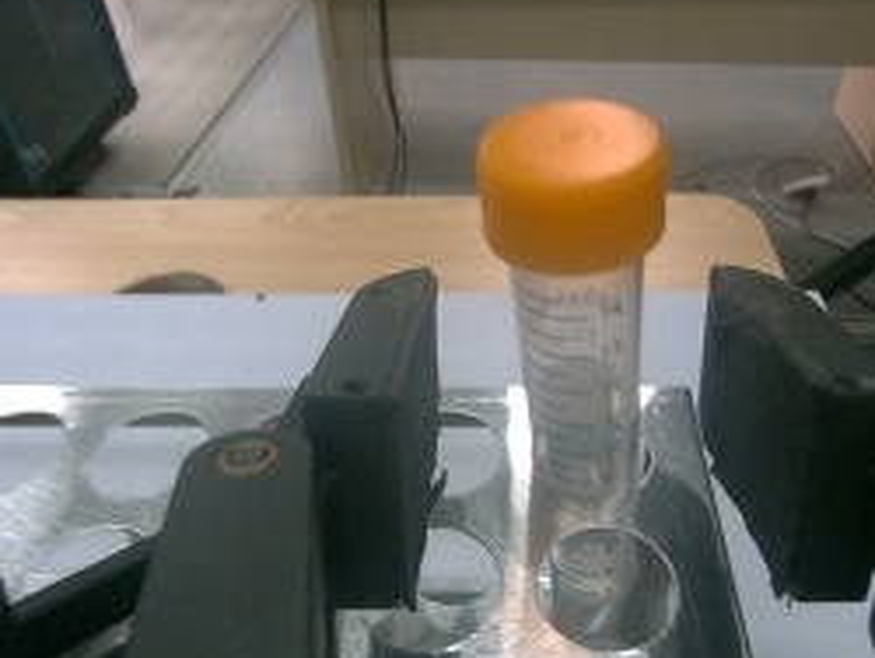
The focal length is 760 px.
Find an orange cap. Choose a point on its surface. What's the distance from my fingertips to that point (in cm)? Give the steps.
Where the fingertips would meet: pixel (577, 383), depth ≈ 11.2 cm
Orange cap: pixel (572, 155), depth ≈ 8.1 cm
Ahead = object depth − fingertip depth = 8.1 − 11.2 = -3.1 cm
Right of the fingertips ≈ -0.3 cm
Down from the fingertips ≈ -2.6 cm
Distance = √(ahead² + right² + down²) = √((-3.1)² + (-0.3)² + (-2.6)²) = 4.1 cm
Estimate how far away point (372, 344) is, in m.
0.085
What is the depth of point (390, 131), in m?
1.462
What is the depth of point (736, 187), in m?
1.725
